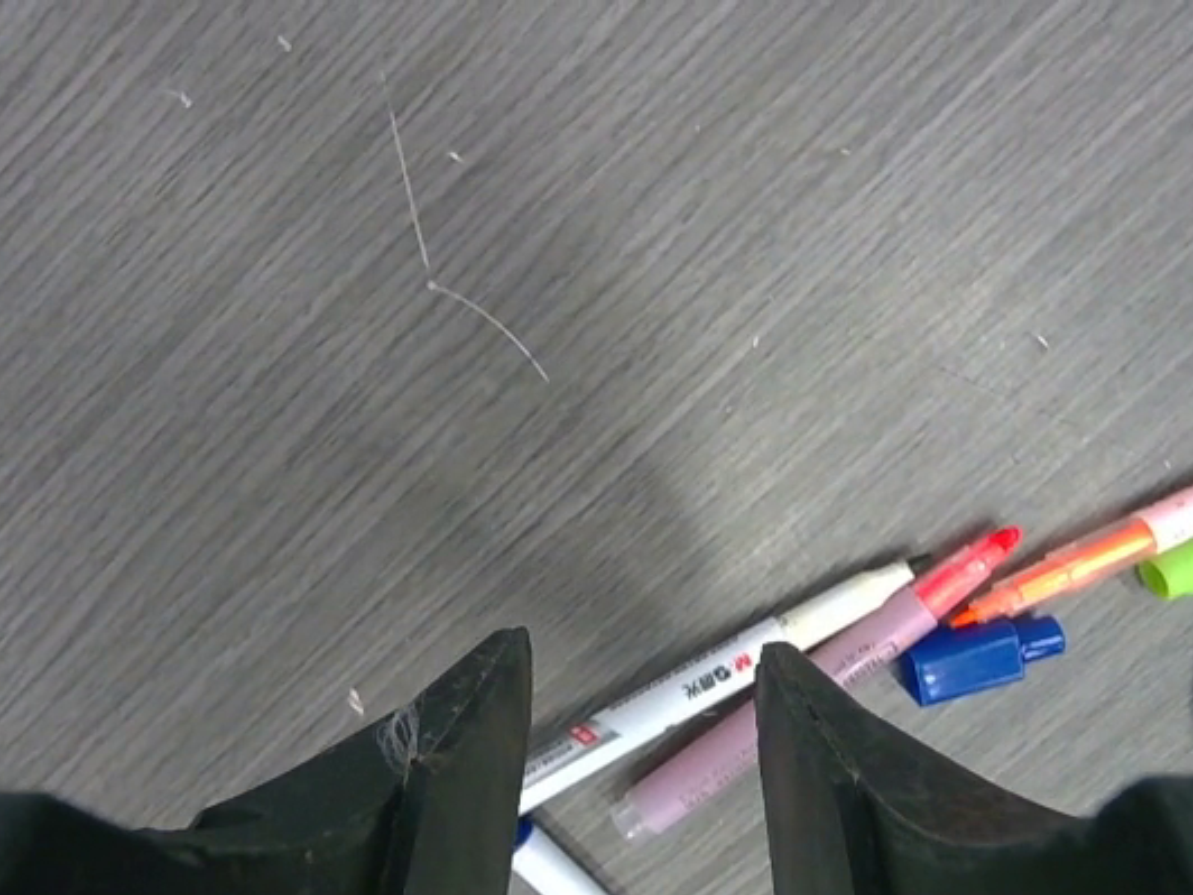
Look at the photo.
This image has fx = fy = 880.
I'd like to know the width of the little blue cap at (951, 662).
Looks like 13 mm.
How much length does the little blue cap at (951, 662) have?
close to 35 mm
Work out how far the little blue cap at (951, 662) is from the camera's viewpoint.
Somewhere near 183 mm.
